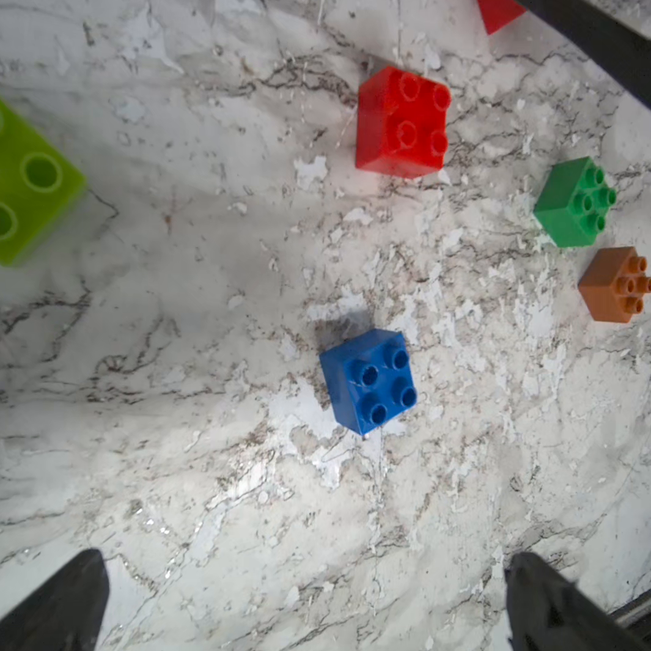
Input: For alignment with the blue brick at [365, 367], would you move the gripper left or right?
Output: My answer: right.
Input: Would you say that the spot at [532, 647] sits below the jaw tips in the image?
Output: Yes.
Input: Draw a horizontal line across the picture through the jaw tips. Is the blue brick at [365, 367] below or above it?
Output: The blue brick at [365, 367] appears above the jaw tips in the picture.
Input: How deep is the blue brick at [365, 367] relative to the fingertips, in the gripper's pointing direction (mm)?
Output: Approximately 76 mm.
